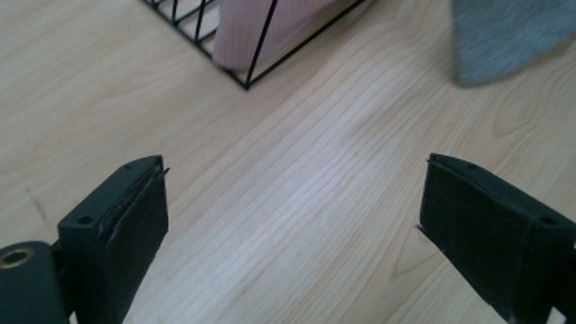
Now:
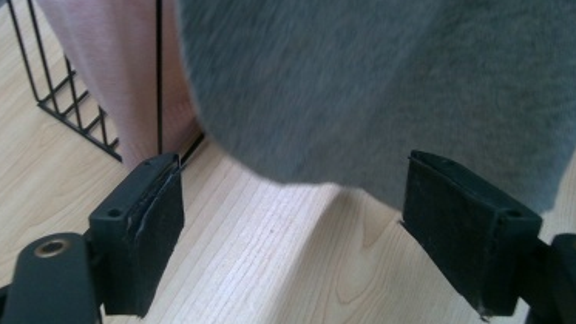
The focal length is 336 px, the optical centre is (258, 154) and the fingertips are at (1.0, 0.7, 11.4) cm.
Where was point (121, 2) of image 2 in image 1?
out of view
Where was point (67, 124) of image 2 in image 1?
[159, 12]
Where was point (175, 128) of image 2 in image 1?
[286, 21]
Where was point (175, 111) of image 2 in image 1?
[291, 2]
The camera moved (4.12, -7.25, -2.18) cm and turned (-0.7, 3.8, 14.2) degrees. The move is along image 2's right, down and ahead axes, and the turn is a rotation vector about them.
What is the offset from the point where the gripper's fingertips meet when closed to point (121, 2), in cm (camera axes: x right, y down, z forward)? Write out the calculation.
In image 1: out of view, so can't triangulate
Depth ≈ 16.5 cm
Right of the camera = (x - centre x) × depth / focal length = (121 - 258) × 16.5 / 336 = -6.7 cm
Down from the camera = (y - centre y) × depth / focal length = (2 - 154) × 16.5 / 336 = -7.5 cm
From the fingertips = (right, down, depth) - fingertips = (-6.7, -7.5, 16.5) - (1.0, 0.7, 11.4) = (-7.7, -8.2, 5.1) cm
Is that point where the fingertips would close? no
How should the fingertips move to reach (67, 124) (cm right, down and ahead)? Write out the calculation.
In image 1: (159, 12)
Lens distortion: small
Without the rotation = (159, 12) rotated by (0.7, -3.8, -14.2) degrees = (100, 36)
Shift in y = 36 - 124 = -88 px
Pixels from centre = 36 - 154 = -118 px
Depth = (focal length × move down - pixels from centre × move ahead) / shift = (336 × (-7.25) - (-118) × (-2.18)) / (-88) = (-2436 - 257.24) / (-88) = -2693.24 / (-88) = 30.6 cm
Right of the camera ≈ -17.5 cm
Down from the camera ≈ -2.8 cm
From the fingertips = (right, down, depth) - fingertips = (-17.5, -2.8, 30.6) - (1.0, 0.7, 11.4) = (-18.5, -3.5, 19.2) cm
Is that point where the fingertips would close? no
